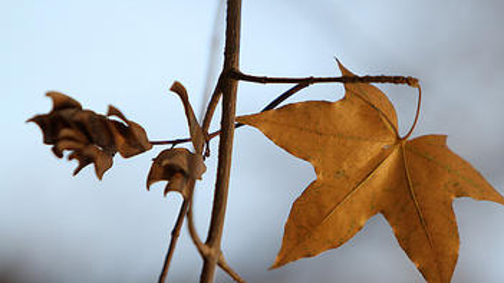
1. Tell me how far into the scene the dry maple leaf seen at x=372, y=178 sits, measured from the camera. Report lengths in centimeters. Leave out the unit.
26.3
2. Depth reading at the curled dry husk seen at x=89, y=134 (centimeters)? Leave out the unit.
21.4
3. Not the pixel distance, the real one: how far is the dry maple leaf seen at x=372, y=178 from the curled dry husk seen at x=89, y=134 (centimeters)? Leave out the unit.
9.7
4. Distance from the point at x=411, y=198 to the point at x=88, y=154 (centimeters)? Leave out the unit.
10.8
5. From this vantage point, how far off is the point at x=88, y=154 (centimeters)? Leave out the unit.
21.5
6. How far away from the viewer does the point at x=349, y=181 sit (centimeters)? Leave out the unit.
25.7
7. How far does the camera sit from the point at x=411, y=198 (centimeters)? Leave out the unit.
26.1
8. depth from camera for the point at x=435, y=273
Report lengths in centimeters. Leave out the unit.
24.3
